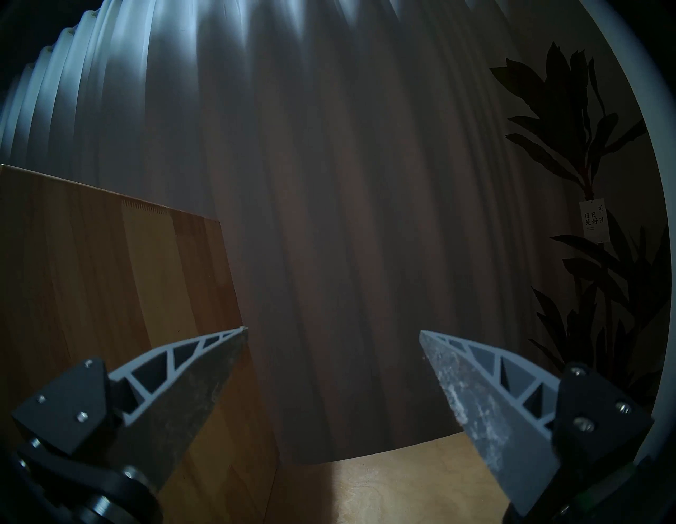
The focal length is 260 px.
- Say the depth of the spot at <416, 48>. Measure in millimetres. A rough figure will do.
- roughly 848mm
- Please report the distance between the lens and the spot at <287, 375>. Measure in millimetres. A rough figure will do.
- roughly 850mm
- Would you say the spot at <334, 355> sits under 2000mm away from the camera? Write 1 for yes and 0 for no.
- 1
